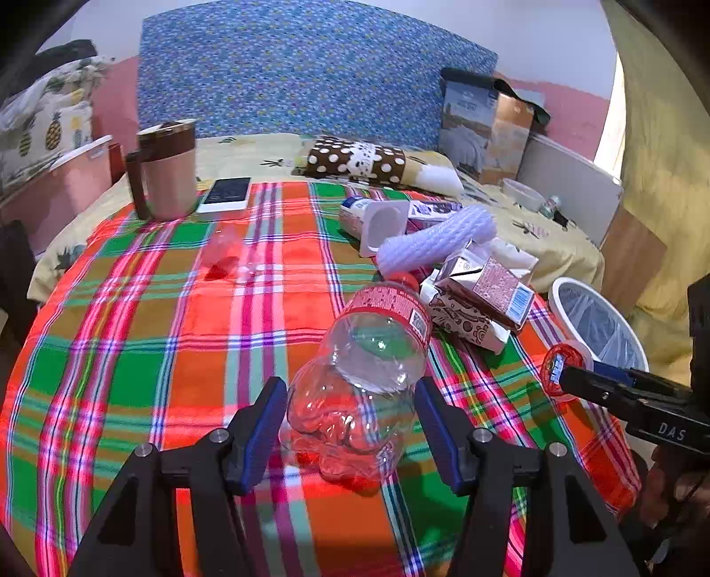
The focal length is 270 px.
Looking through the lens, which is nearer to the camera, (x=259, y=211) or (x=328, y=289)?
(x=328, y=289)

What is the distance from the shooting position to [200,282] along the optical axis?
0.22 metres

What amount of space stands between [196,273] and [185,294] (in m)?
0.03

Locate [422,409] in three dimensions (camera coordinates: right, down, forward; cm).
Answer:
(2.7, 3.8, 10.0)

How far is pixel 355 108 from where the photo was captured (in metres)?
1.11

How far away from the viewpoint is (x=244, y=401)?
153mm

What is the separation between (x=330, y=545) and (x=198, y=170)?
949 mm

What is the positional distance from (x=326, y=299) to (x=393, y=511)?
6.64 inches

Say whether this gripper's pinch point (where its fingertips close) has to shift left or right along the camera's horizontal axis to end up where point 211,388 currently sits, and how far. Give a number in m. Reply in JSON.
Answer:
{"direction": "left", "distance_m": 0.090}

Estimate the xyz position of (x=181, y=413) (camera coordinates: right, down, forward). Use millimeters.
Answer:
(-105, 63, 136)

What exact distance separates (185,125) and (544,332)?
0.50 meters

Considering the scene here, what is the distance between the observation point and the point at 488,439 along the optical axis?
0.234 ft

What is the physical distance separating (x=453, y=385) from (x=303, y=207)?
0.29 m

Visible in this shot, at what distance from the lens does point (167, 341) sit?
6.73 inches

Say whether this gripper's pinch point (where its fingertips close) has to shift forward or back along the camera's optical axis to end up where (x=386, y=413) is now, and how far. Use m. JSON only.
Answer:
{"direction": "back", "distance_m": 0.024}

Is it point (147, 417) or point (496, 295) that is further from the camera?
point (496, 295)

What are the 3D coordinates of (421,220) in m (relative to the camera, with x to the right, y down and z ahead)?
(0.082, -0.108, 0.306)

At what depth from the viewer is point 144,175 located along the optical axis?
247 mm

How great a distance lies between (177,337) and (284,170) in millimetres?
718

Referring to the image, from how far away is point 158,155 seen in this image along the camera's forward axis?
0.757 feet

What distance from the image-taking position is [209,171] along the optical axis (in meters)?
0.68

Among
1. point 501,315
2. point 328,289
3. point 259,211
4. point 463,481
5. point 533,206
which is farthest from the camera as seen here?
point 533,206

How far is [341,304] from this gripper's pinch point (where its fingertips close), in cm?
10.7

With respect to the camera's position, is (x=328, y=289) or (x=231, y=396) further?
(x=328, y=289)

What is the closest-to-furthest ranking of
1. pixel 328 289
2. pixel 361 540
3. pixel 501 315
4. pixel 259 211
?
pixel 361 540, pixel 501 315, pixel 328 289, pixel 259 211

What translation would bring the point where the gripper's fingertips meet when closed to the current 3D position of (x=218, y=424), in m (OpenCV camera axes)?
(-0.079, 0.032, 0.008)

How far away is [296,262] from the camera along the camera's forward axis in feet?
0.85
